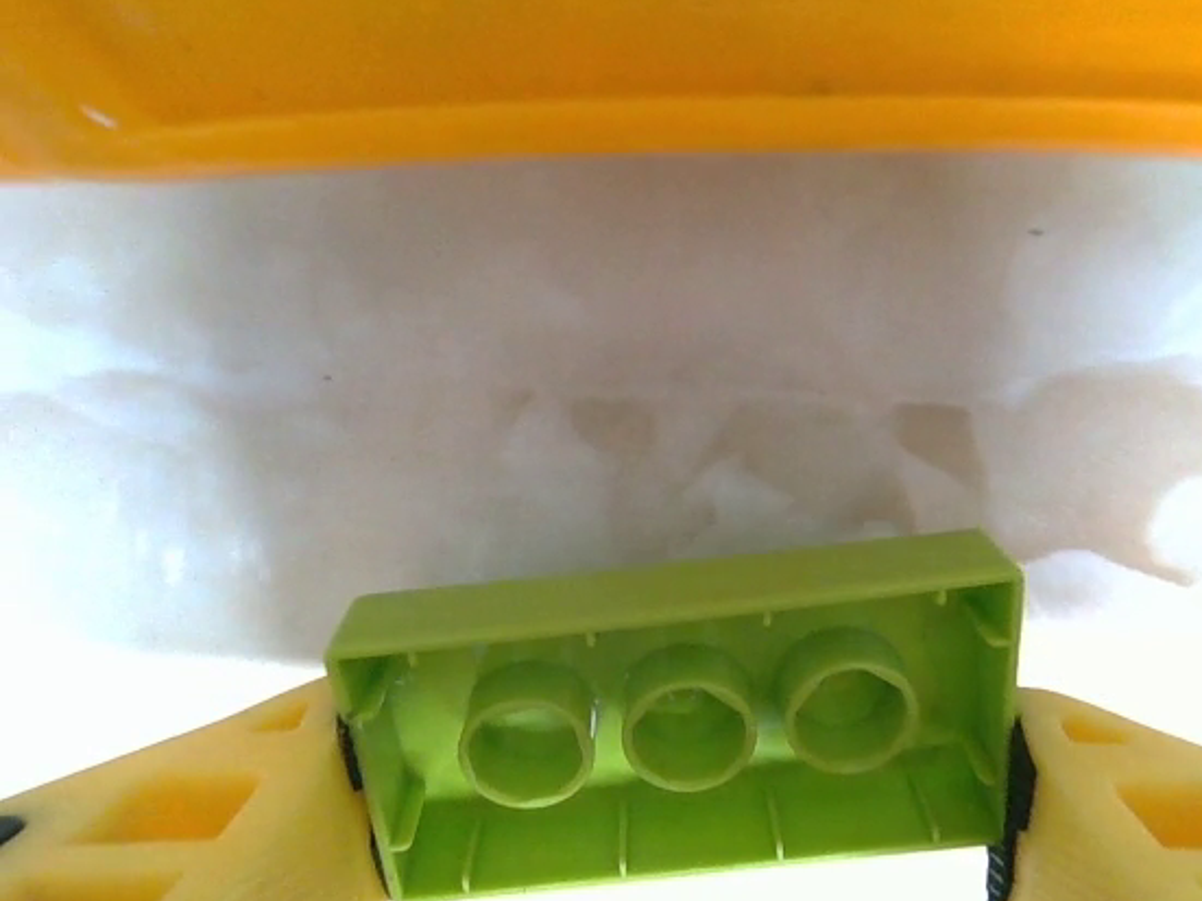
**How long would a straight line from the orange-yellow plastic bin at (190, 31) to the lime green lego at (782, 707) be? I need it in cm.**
9

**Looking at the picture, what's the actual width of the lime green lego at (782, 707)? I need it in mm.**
32

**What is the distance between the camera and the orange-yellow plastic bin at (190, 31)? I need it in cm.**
8

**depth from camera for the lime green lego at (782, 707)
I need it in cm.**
9

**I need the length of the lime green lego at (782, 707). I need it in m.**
0.06

